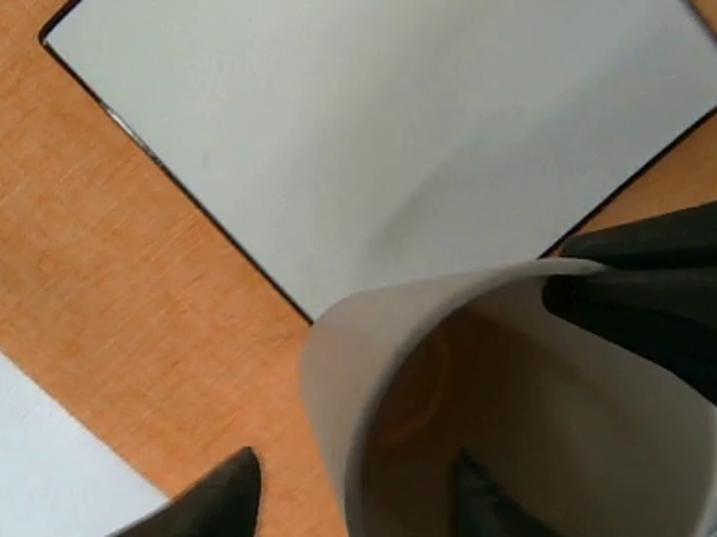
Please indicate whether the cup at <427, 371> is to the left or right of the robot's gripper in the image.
right
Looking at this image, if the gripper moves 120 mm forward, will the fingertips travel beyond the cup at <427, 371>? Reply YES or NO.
YES
